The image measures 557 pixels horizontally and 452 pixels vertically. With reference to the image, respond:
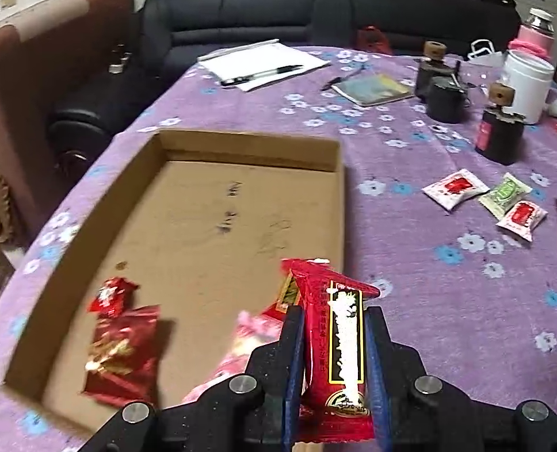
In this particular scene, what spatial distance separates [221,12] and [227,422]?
1.567 m

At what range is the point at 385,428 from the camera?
6.6cm

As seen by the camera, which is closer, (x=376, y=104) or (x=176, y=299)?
(x=176, y=299)

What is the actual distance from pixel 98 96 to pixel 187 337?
1.265m

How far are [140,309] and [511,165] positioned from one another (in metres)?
0.423

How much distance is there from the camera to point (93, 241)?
10.80 inches

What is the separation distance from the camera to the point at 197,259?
27.8 cm

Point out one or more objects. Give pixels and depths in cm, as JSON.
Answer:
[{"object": "bright red snack bar", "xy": [340, 345], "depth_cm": 10.5}, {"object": "cardboard tray", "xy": [245, 149], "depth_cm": 36.1}]

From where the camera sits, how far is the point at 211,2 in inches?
50.43

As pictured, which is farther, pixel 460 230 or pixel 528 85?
pixel 528 85

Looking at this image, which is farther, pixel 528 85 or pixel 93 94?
pixel 93 94

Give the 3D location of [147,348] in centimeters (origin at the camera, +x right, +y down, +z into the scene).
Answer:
(-8.6, 7.8, 20.7)

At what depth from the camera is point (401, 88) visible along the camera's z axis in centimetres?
50.8

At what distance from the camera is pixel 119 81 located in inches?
49.39

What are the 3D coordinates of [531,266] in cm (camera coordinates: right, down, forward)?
(22.4, 3.8, 25.5)

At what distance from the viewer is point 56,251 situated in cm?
28.2

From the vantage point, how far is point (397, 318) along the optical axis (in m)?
0.234

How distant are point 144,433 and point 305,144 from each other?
31.2cm
